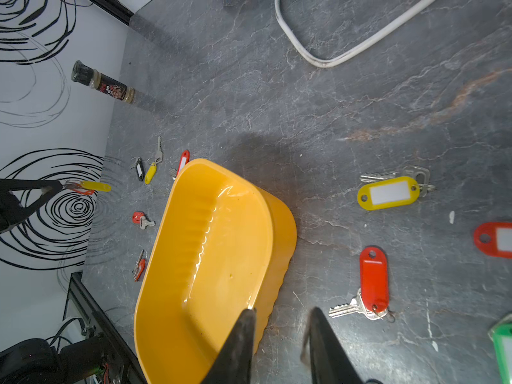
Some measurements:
If you reflected this image in a mirror held along its bottom edge, would the reflection show the red-tagged key seen at 373,261 to the left or right of the spice bottle seen at 85,75? Format: JSON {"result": "right"}
Horizontally in the camera view, the space between the spice bottle seen at 85,75 and the red-tagged key seen at 373,261 lies on which side of the spice bottle seen at 85,75, right or left? Format: JSON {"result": "right"}
